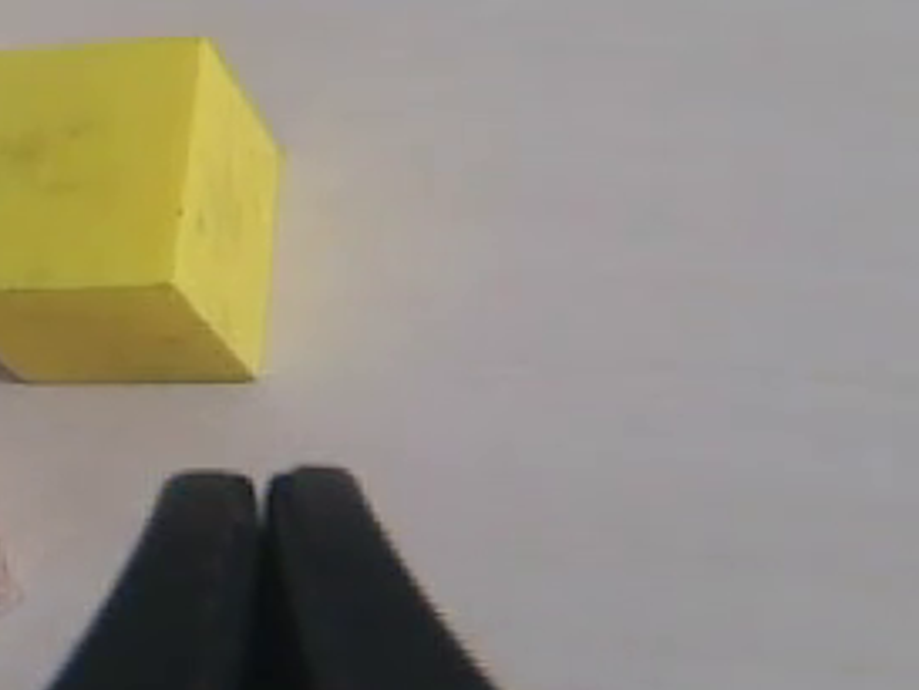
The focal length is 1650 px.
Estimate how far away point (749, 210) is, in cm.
36.5
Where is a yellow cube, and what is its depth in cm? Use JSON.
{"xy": [99, 250], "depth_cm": 34.3}
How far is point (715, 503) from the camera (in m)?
0.340
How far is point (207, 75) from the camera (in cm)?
36.1
